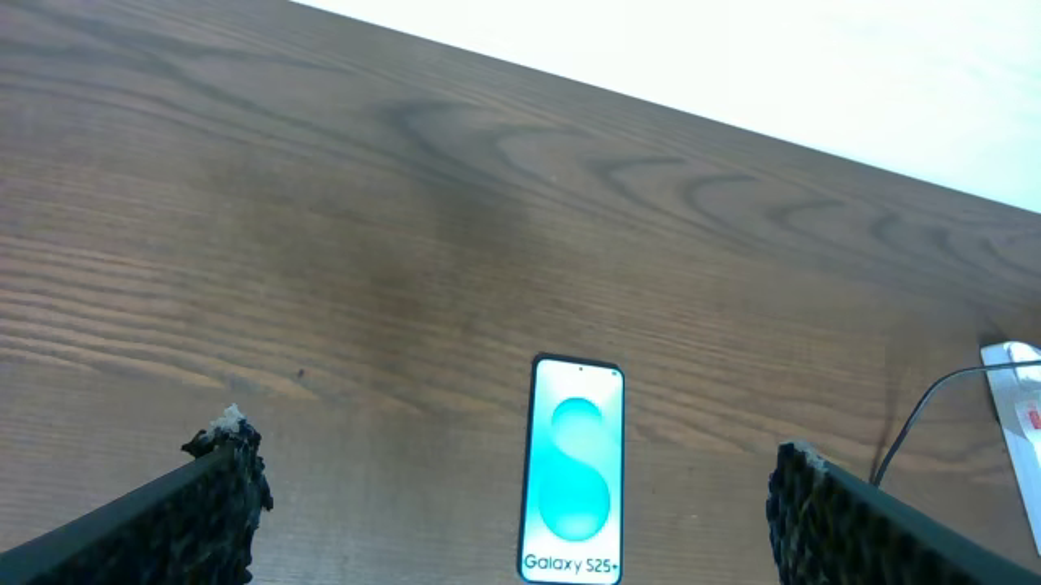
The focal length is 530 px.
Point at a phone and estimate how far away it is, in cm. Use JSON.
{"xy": [570, 546], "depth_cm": 37.5}
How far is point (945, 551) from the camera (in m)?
0.06
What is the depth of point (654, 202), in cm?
51.3
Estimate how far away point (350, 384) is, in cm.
37.5
